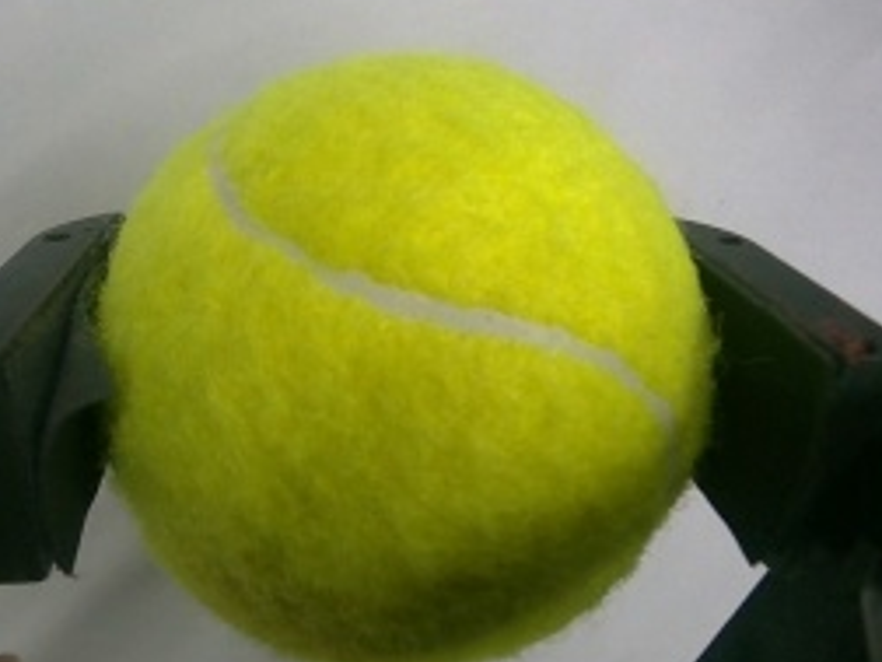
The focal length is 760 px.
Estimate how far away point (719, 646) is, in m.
0.180
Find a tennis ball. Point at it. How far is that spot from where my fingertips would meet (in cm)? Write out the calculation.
Where the fingertips would meet: at (380, 282), depth: about 10.8 cm
Tennis ball: at (404, 334), depth: about 5.5 cm
Ahead = object depth - fingertip depth = 5.5 - 10.8 = -5.3 cm
Right of the fingertips: about -0.1 cm
Down from the fingertips: about 0.6 cm
Distance = sqrt(ahead^2 + right^2 + down^2) = sqrt((-5.3)^2 + (-0.1)^2 + 0.6^2) = 5.3 cm
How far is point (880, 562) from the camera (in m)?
0.060
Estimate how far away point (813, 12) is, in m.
0.184
